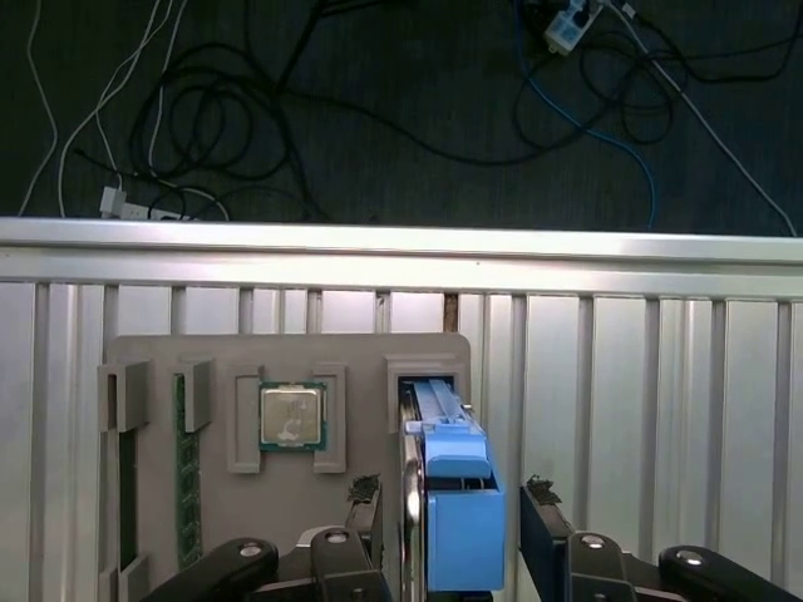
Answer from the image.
For this image, determine the depth of the processor chip @ (291, 406). Its depth is about 268 mm.
For this image, determine the depth of the grey holder block @ (330, 460). Its depth is about 271 mm.
Length of the straight line joining the processor chip @ (291, 406) and the grey holder block @ (330, 460)? Looks like 37 mm.
Hey, how wide's the processor chip @ (291, 406)? That'd be about 34 mm.
